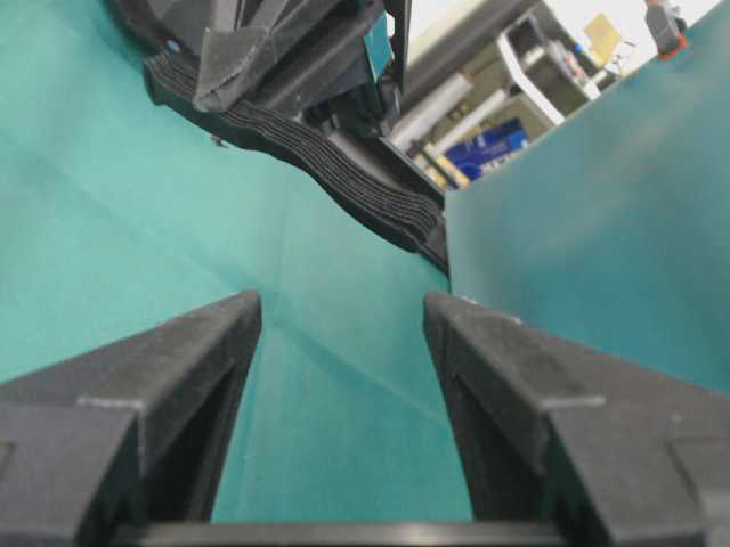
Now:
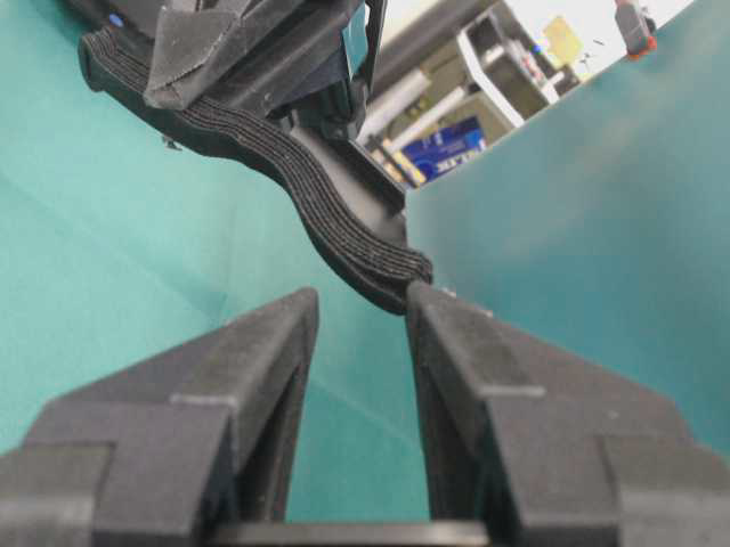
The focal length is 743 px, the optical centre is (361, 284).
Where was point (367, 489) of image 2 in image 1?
[412, 471]
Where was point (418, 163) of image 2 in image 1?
[461, 166]
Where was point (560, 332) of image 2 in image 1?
[595, 323]
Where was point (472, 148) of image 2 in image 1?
[515, 149]
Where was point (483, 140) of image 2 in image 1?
[525, 141]
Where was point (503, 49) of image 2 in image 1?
[543, 50]
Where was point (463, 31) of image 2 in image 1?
[503, 34]
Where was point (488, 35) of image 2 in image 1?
[528, 37]
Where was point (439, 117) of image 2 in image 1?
[481, 120]
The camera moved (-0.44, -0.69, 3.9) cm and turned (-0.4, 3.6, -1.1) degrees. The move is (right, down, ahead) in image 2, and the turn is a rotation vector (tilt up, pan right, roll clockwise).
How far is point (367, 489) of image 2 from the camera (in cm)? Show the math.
In image 1: (412, 471)
Lens distortion: small
Corrected for the turn = (412, 471) rotated by (0.4, -3.6, 1.1) degrees = (362, 466)
Disparity in y = 466 − 489 = -23 px
Pixels from centre = 466 − 284 = 182 px
Depth = (focal length × move down − pixels from centre × move ahead) / disparity = (743 × (-0.69) − 182 × 3.9) / (-23) = (-512.67 − 709.8) / (-23) = -1222.47 / (-23) = 53.2 cm
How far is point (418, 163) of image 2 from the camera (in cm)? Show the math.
In image 1: (461, 166)
Lens distortion: small
Corrected for the turn = (461, 166) rotated by (0.4, -3.6, 1.1) degrees = (416, 163)
Disparity in x = 416 − 418 = -2 px, too small to triangulate
Depth by eye ≈ 264.9 cm
